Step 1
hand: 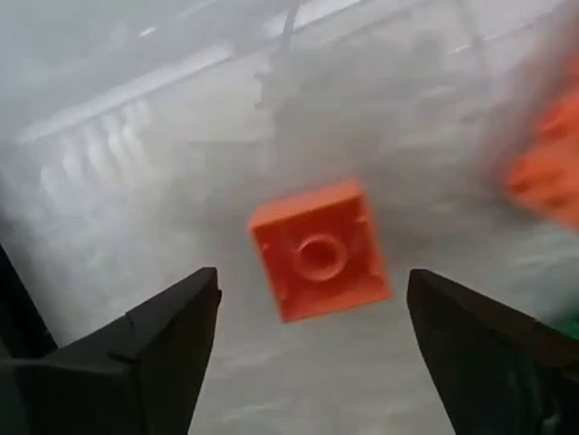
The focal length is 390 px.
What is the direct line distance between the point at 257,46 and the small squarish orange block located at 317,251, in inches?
Around 2.4 inches.
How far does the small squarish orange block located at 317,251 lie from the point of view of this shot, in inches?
Estimated at 4.4 inches.
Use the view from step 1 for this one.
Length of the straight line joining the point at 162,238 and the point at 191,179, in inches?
They're about 0.9 inches apart.
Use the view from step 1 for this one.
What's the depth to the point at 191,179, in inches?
Close to 5.0 inches.
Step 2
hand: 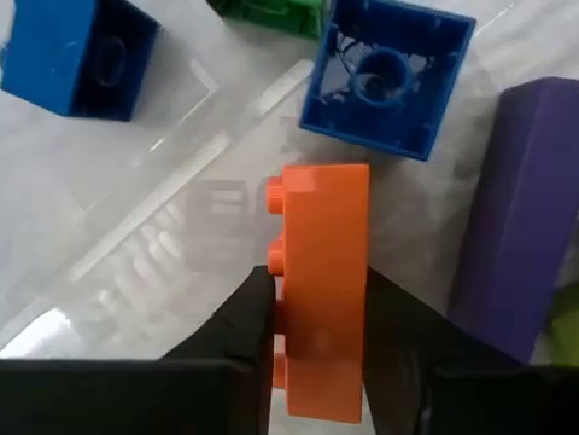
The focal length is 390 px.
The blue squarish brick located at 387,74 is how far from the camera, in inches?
Around 3.6 inches.
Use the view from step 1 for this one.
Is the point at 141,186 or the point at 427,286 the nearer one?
The point at 427,286 sits closer.
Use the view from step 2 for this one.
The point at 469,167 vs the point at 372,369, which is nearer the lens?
I'd say the point at 372,369.
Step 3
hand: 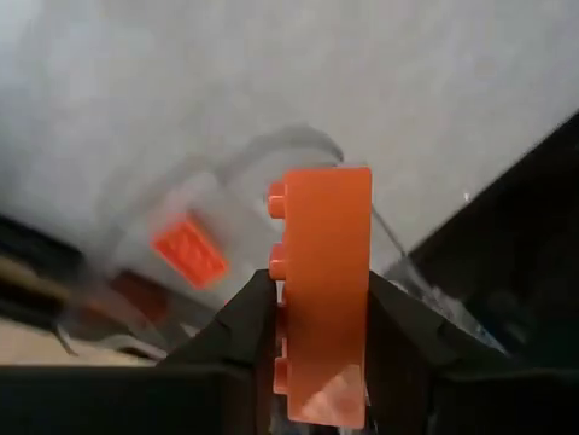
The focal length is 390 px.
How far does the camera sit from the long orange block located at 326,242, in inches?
Looks like 3.5 inches.
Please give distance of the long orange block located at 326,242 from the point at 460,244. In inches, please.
15.5 inches or so.
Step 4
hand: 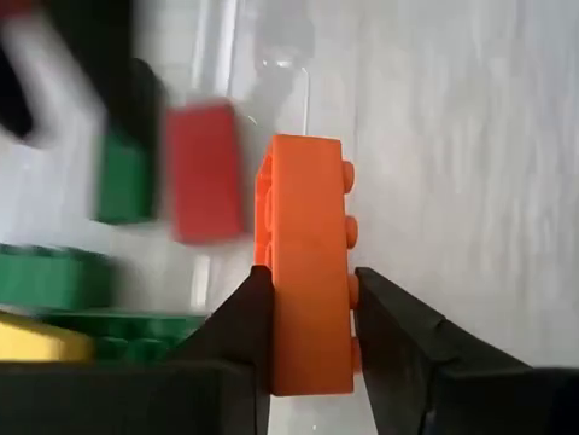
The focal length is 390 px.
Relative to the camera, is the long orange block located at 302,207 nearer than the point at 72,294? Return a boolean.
true
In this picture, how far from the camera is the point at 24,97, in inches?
Looks like 5.3 inches.
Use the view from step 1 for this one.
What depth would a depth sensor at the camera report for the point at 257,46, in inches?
Roughly 4.5 inches.
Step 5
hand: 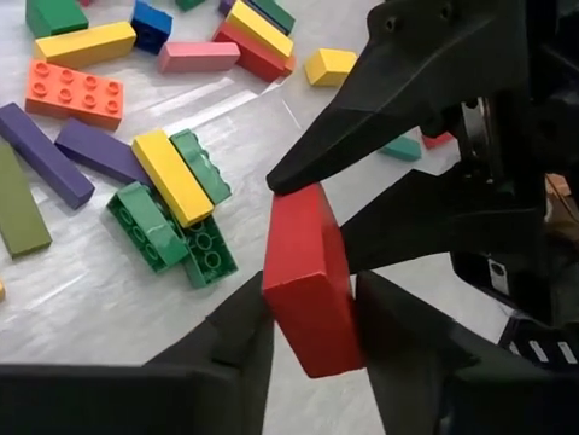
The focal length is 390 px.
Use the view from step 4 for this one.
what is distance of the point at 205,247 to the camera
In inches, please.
The point at 205,247 sits about 6.7 inches away.
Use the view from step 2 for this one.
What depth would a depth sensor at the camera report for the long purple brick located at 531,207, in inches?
That's 3.6 inches.
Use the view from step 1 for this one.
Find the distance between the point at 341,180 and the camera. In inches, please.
Somewhere near 4.9 inches.
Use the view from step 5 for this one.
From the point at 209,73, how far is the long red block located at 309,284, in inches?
They're about 13.4 inches apart.
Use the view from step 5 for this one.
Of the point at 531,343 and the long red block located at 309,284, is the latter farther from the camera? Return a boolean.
false
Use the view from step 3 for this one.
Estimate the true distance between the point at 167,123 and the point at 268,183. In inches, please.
Just about 3.6 inches.
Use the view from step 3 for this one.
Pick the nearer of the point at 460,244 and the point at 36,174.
The point at 36,174 is in front.
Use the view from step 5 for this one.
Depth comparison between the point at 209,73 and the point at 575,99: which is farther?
It's the point at 209,73.
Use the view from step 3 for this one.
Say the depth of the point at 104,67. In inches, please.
About 8.5 inches.
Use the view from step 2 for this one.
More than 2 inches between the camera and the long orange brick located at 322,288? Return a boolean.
true
